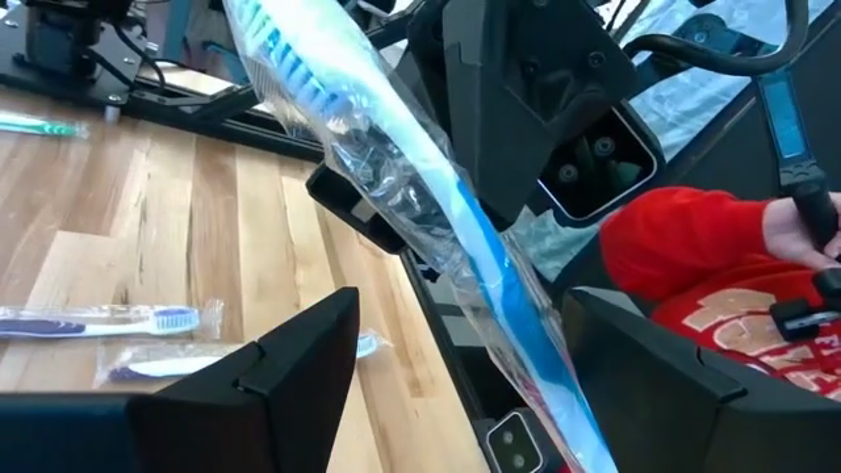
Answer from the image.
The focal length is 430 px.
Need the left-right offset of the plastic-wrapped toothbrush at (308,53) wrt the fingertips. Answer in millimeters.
33 millimeters left

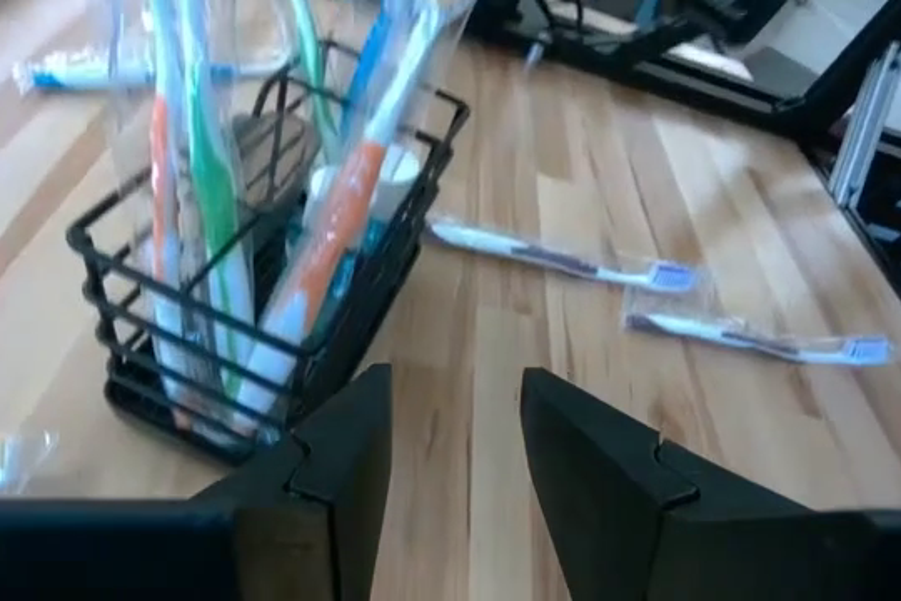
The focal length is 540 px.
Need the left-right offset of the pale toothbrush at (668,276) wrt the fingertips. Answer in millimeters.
155 millimeters right

